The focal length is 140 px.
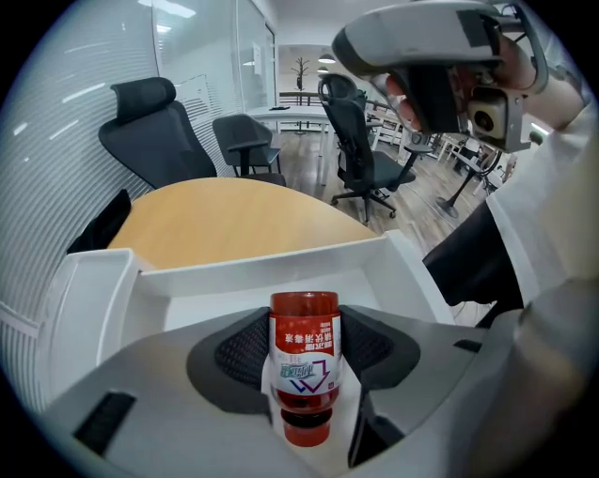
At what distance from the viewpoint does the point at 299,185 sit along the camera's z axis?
1526 mm

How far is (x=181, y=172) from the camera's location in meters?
0.485

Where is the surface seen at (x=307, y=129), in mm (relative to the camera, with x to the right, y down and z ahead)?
(177, -2679, 2937)

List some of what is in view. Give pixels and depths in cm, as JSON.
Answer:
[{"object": "small bottle", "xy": [306, 356], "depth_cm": 6.4}, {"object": "box", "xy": [280, 277], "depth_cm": 11.9}]

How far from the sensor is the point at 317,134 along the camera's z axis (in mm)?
2840

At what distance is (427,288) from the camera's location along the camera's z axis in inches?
3.01

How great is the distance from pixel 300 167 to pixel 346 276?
193.4 centimetres

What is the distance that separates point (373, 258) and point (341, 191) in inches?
59.86

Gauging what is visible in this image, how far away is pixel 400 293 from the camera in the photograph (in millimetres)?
96

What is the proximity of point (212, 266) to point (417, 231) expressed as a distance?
5.400 feet

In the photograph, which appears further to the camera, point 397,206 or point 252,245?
point 397,206

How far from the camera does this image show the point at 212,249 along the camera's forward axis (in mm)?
170

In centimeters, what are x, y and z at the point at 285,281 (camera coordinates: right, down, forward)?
(-1.3, 3.9, 12.8)

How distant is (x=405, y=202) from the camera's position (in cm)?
144.2

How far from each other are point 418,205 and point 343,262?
6.534 ft

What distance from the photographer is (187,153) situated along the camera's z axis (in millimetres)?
518

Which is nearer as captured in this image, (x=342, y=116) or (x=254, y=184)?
(x=254, y=184)

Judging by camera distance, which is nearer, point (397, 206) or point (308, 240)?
point (308, 240)
